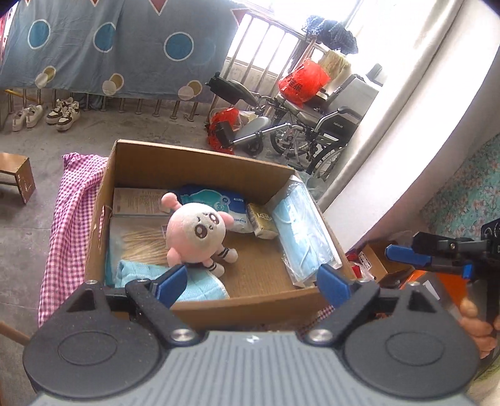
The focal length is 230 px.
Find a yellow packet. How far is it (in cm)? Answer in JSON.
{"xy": [262, 219], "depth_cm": 47.0}
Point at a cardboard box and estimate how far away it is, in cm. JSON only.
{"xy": [200, 163], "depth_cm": 42.1}
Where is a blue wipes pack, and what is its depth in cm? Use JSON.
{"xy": [215, 198], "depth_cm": 44.6}
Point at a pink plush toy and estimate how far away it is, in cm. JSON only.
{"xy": [195, 232], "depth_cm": 32.0}
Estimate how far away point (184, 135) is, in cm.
158.5
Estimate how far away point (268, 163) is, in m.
0.474
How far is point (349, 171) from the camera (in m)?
1.159
